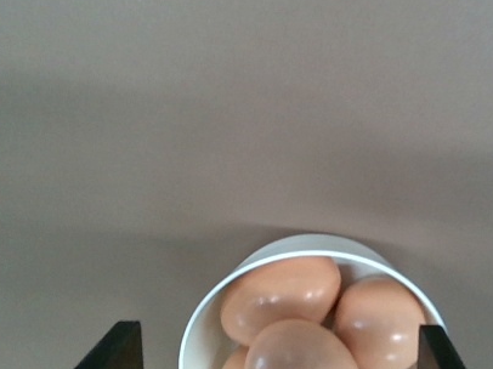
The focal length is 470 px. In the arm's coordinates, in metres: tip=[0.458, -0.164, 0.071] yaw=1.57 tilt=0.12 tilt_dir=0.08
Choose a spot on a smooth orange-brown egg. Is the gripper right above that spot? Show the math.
Smooth orange-brown egg: at (296, 288)
Spot straight below the gripper: (288, 274)
Gap right in the picture ≈ 0.003 m
Gap up in the picture ≈ -0.006 m
Picture right, in the arm's axes = (cos(yaw), sin(yaw)) = (cos(1.57), sin(1.57)) = (0.001, 1.000)
Picture up, in the arm's axes = (-sin(yaw), cos(yaw)) = (-1.000, 0.001)
Move = gap right × picture right + gap up × picture up = 0.003 × (0.001, 1.000) + (-0.006) × (-1.000, 0.001) = (0.006, 0.003) m
Target = tip + move = (0.458, -0.164) + (0.006, 0.003) = (0.464, -0.161) m
Length of the move = √(0.006² + 0.003²) = 0.007 m
Lined up (within 0.02 m)? 0.007 < 0.02, so yes
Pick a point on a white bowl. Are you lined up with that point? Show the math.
White bowl: at (205, 348)
Spot straight below the gripper: (288, 274)
Gap right in the picture ≈ -0.041 m
Gap up in the picture ≈ -0.042 m
Picture right, in the arm's axes = (cos(yaw), sin(yaw)) = (cos(1.57), sin(1.57)) = (0.001, 1.000)
Picture up, in the arm's axes = (-sin(yaw), cos(yaw)) = (-1.000, 0.001)
Move = gap right × picture right + gap up × picture up = -0.041 × (0.001, 1.000) + (-0.042) × (-1.000, 0.001) = (0.042, -0.041) m
Target = tip + move = (0.458, -0.164) + (0.042, -0.041) = (0.500, -0.205) m
Length of the move = √(0.042² + (-0.041)²) = 0.059 m
Lined up (within 0.02 m)? 0.059 ≥ 0.02, so no
